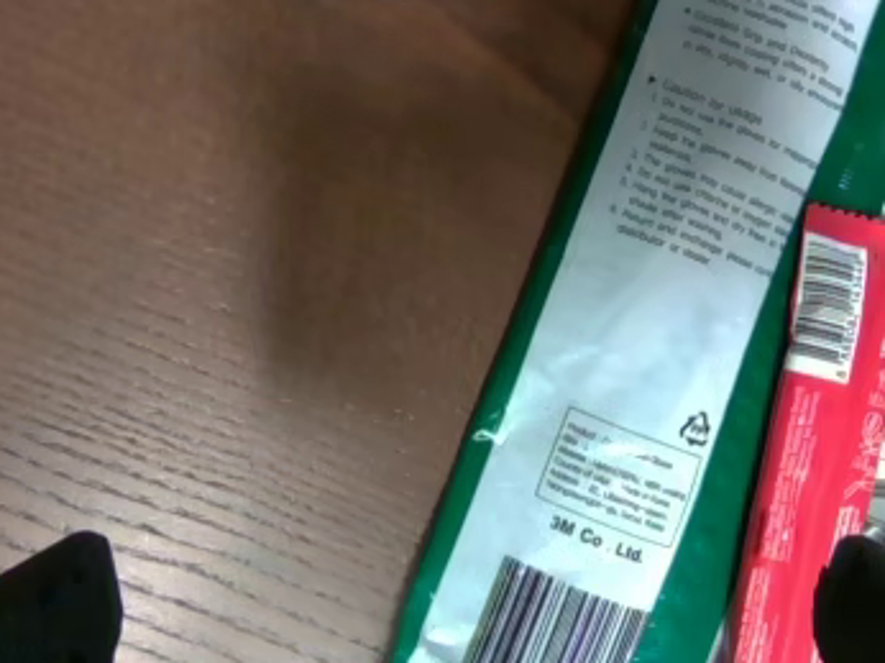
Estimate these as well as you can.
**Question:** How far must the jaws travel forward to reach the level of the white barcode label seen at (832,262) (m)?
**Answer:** around 0.107 m

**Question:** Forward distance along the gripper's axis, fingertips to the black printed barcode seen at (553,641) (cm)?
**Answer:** around 6.5 cm

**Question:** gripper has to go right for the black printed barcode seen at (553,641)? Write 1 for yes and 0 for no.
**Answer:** 1

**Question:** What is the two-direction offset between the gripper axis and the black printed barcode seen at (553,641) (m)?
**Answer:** right 0.022 m, then down 0.085 m

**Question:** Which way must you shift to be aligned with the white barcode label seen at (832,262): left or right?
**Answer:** right

